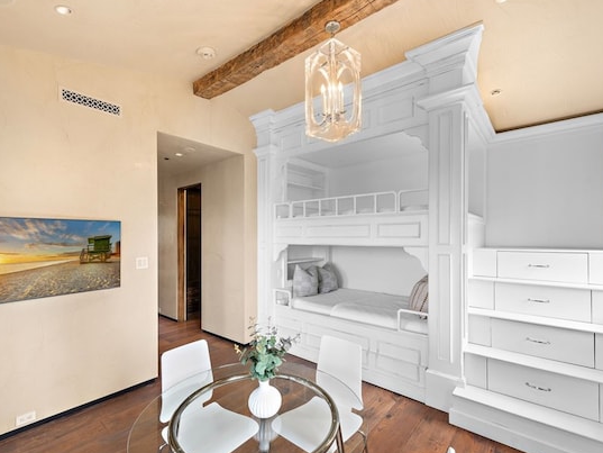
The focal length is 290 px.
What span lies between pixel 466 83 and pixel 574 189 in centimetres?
205

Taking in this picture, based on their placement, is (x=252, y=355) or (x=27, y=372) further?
(x=27, y=372)

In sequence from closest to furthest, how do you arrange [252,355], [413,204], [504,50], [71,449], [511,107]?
1. [252,355]
2. [71,449]
3. [504,50]
4. [511,107]
5. [413,204]

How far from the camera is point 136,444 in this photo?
129cm

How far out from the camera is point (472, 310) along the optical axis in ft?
8.07

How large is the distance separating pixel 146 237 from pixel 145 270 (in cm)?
32

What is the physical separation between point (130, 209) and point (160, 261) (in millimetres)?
2683

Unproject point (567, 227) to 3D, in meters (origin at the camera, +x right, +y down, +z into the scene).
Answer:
(2.94, 0.02, 3.28)

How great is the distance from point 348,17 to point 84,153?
2.35 metres

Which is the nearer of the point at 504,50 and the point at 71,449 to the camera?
the point at 71,449

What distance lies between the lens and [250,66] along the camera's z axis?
254 centimetres

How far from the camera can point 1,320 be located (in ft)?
6.56

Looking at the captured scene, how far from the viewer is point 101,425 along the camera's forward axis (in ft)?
7.13

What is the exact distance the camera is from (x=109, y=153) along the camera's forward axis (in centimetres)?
258

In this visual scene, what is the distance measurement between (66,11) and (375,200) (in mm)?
2753

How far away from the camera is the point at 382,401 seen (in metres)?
2.54

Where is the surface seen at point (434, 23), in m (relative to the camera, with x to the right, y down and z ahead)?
(0.95, -1.46, 2.13)

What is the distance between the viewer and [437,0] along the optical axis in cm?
192

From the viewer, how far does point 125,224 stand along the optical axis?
8.81ft

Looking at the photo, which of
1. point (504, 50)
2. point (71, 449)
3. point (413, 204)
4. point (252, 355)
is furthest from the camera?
point (413, 204)

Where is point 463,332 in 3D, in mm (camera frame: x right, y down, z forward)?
(1318, 866, 2387)

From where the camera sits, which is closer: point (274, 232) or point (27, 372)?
point (27, 372)

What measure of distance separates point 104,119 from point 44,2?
2.92 ft
